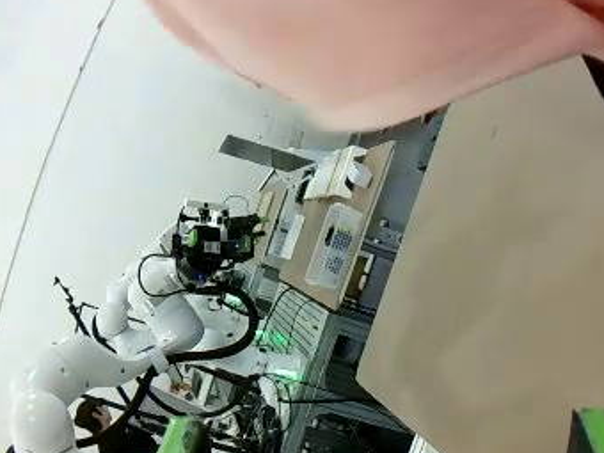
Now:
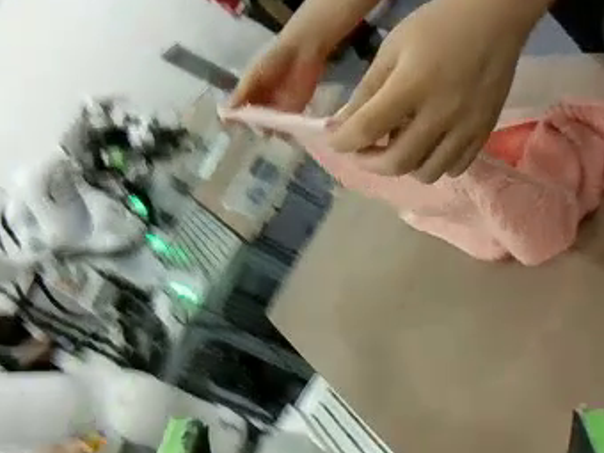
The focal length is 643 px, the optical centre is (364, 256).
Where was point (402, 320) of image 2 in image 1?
[474, 357]
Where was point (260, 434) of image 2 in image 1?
out of view
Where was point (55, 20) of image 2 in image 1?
[114, 137]
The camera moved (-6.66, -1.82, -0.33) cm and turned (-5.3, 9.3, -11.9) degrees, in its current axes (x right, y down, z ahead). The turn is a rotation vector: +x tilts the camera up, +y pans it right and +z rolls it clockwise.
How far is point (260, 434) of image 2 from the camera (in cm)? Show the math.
In image 1: out of view, so can't triangulate
Depth ~ 108.2 cm
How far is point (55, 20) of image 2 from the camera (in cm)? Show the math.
In image 1: (114, 137)
Lens distortion: too large to triangulate
Depth ~ 379.6 cm
